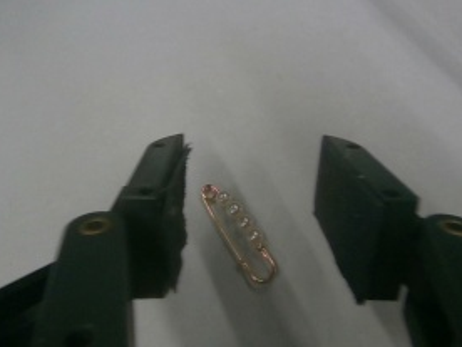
<question>What would the small gold safety-pin brooch at (238, 235) measure tip to tip? I need it in mm. Leave out the unit.</question>
<answer>38</answer>
<question>will need to grip the small gold safety-pin brooch at (238, 235), how wide is it
I need it in mm. Leave out the unit.</question>
<answer>13</answer>
<question>I want to know how far the small gold safety-pin brooch at (238, 235) is from the camera. I need it in mm. Leave out the unit.</question>
<answer>125</answer>
